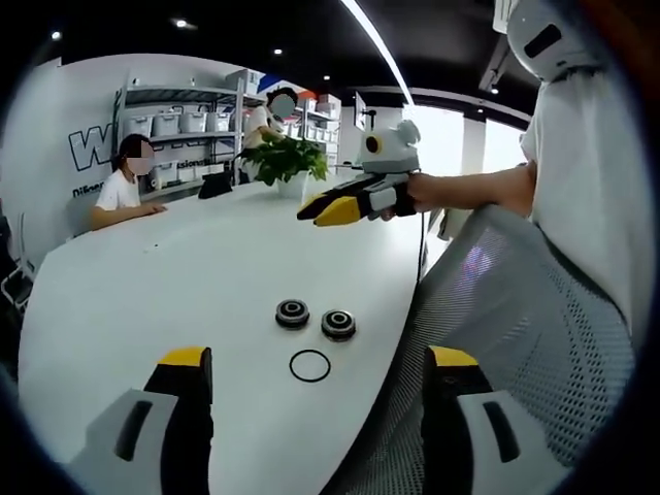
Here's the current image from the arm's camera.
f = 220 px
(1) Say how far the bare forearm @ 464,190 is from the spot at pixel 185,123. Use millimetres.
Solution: about 2503 millimetres
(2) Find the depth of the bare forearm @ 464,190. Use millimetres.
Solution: about 277 millimetres
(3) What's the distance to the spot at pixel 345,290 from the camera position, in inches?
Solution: about 13.7 inches
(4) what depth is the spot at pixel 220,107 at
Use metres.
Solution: about 2.417 metres
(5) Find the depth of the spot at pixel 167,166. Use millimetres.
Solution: about 1779 millimetres
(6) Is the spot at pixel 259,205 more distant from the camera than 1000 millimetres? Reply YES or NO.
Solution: NO
